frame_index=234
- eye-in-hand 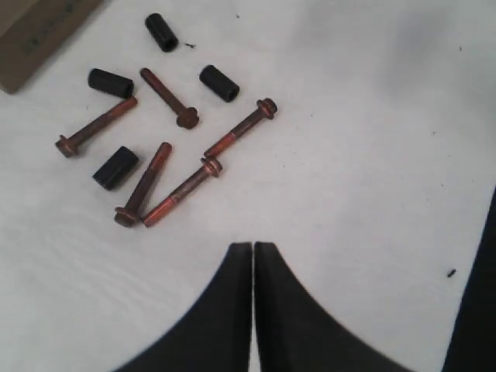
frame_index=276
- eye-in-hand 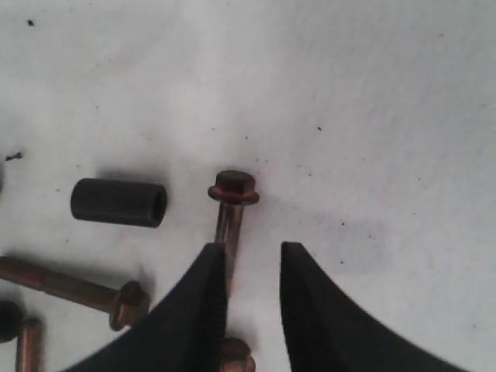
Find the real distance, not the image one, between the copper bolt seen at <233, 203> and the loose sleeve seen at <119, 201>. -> Approx. 1.8 in.
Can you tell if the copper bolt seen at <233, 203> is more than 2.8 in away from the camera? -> Yep.
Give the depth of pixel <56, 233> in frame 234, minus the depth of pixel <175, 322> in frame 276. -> 8.8 in.
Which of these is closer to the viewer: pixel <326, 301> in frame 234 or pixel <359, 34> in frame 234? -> Pixel <326, 301> in frame 234.
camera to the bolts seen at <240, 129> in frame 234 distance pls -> Approx. 13.1 in.
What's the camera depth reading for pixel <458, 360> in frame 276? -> Approx. 6.2 in.
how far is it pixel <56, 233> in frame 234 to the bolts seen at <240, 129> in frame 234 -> Approx. 6.6 in.
